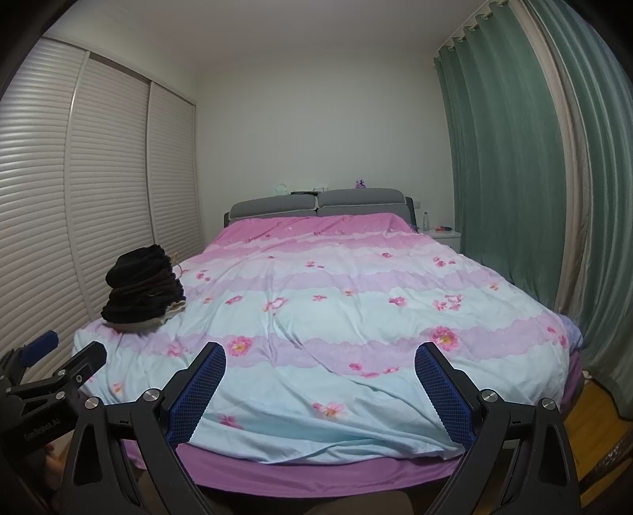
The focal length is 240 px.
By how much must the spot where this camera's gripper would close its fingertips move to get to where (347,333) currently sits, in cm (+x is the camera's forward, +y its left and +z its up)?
(51.0, -7.4, -12.7)

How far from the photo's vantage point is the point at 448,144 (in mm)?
2193

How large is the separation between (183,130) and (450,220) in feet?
10.554

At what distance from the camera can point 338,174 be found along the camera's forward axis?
2.476m

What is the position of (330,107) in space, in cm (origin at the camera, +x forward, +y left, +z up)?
(224.4, -12.3, 182.6)

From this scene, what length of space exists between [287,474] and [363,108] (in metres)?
2.923

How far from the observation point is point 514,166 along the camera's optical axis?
1292 millimetres

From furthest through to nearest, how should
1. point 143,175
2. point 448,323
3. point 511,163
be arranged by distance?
1. point 143,175
2. point 511,163
3. point 448,323

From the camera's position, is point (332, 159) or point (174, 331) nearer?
point (174, 331)

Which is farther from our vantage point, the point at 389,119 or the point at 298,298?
the point at 389,119

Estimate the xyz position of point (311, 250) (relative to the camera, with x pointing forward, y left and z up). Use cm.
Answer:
(132.8, 4.5, 12.3)

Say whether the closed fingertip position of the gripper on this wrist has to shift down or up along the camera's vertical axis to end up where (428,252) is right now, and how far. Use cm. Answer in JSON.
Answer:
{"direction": "up", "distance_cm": 13.5}

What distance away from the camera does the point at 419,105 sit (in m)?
2.096

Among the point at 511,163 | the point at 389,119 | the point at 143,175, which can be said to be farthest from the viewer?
the point at 389,119

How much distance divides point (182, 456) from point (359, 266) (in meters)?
0.942

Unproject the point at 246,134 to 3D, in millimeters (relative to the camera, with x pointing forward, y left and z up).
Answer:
(2364, 836, 1570)

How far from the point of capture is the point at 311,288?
87.3 centimetres

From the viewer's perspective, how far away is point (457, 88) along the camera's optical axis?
5.339 feet

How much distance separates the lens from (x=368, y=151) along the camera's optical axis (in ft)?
7.780

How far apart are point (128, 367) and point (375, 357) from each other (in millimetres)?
667

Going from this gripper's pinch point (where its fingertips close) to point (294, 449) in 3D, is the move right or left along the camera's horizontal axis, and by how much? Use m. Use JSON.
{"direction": "left", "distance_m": 0.040}

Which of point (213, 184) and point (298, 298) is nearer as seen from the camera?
point (298, 298)

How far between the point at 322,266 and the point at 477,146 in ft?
6.315

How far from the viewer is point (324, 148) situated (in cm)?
240.1

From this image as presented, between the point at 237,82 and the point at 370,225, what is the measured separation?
238.1cm

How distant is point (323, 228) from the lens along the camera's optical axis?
1.830 m

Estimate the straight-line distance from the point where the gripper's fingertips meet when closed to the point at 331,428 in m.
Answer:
0.298
